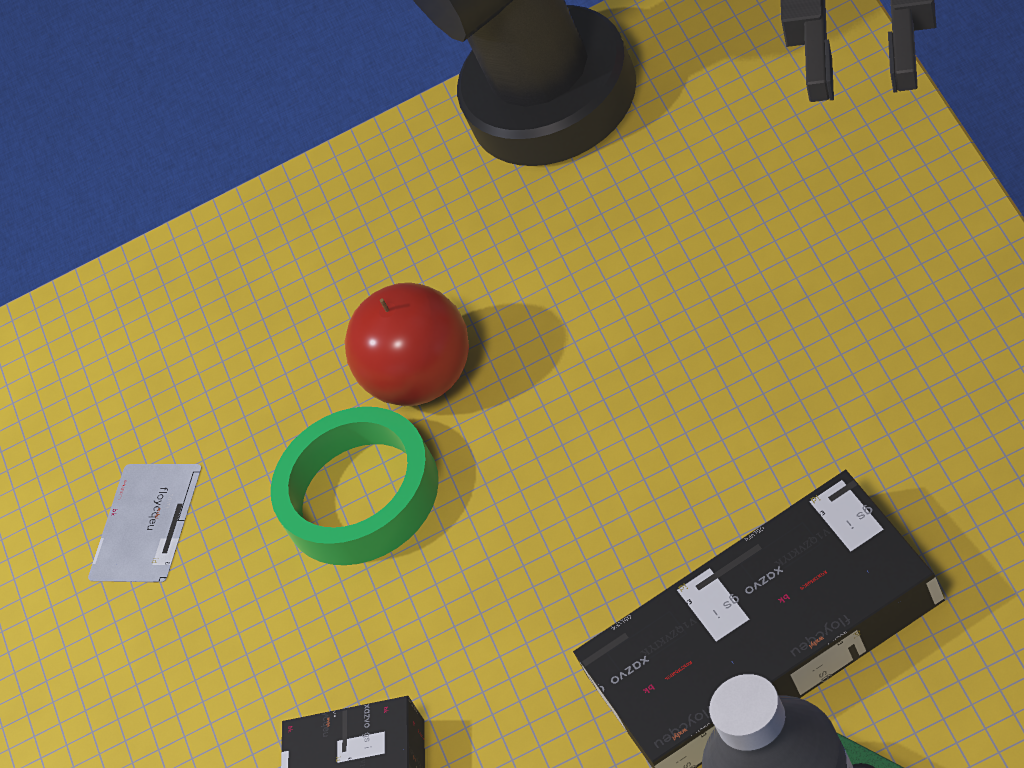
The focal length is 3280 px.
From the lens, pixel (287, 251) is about 212cm away.
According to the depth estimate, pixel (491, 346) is 202cm from the camera.
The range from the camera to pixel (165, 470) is 204cm.
